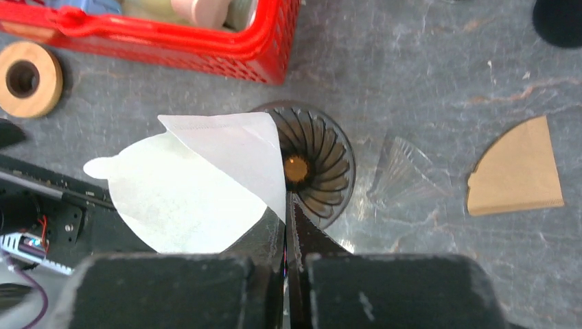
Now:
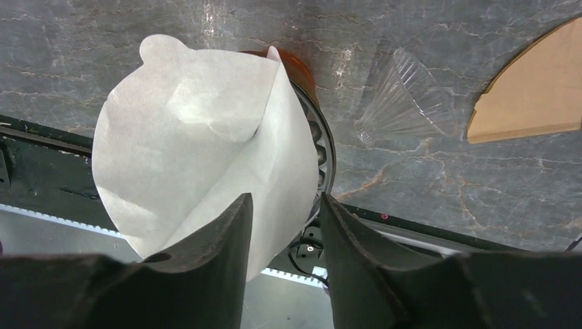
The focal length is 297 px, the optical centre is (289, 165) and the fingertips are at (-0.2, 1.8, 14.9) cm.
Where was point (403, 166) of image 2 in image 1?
[416, 237]
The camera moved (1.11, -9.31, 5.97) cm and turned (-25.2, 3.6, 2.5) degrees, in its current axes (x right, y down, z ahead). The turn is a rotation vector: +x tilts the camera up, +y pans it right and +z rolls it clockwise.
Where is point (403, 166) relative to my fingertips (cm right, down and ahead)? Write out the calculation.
Match in image 1: (416, 237)
Lens distortion: small
With the camera's turn undone = (416, 237) rotated by (25.2, -3.6, -2.5) degrees = (394, 99)
Disparity in y = 99 - 166 = -67 px
Pixels from centre = 99 - 165 = -66 px
Depth = (focal length * move down - pixels from centre * move ahead) / disparity = (297 * (-9.31) - (-66) * 5.97) / (-67) = (-2765.07 - (-394.02)) / (-67) = -2371.05 / (-67) = 35.4 cm
Right of the camera = (x - centre x) * depth / focal length = (403 - 289) * 35.4 / 297 = 13.6 cm
Down from the camera = (y - centre y) * depth / focal length = (166 - 165) * 35.4 / 297 = 0.1 cm
Offset = (right, down, depth) - fingertips = (13.6, 0.1, 35.4) - (-0.2, 1.8, 14.9) = (13.8, -1.7, 20.5) cm
Is that point where the fingertips would close? no
